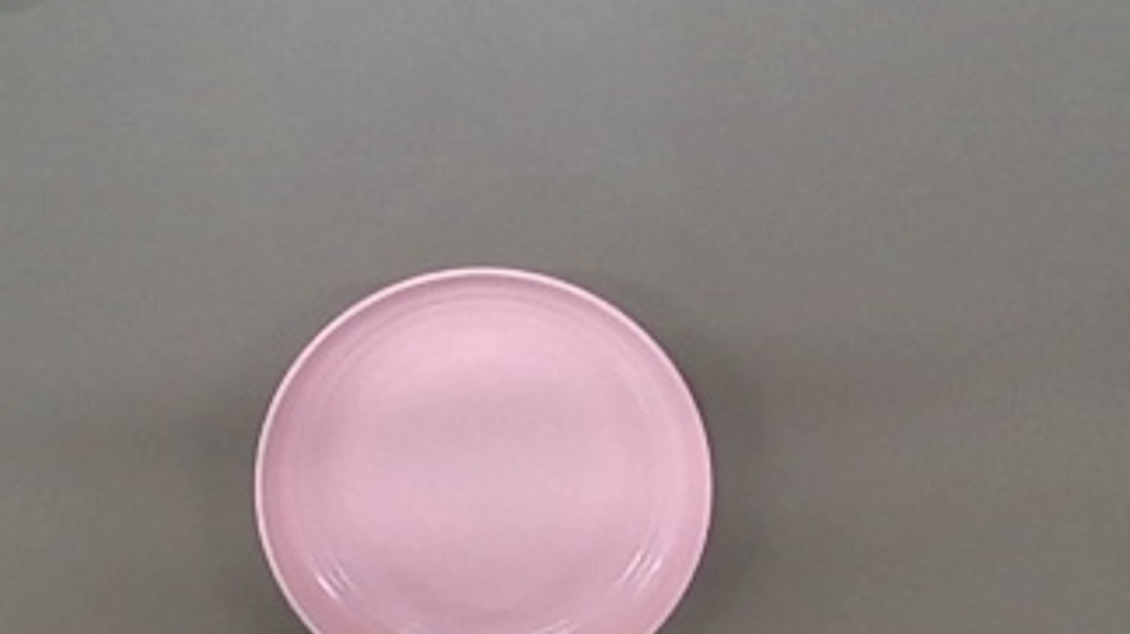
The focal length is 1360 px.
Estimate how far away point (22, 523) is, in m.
0.610
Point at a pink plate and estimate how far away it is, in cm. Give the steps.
Position in the image: (481, 488)
Edges: (257, 488), (708, 488)
Span in pixels = 708 - 257 = 451 px
Physical span ≈ 19.6 cm
Distance = focal length * physical span / span in pixels = 1360 * 19.6 / 451 = 59.1 cm
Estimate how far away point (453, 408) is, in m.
0.600
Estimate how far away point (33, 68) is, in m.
0.569
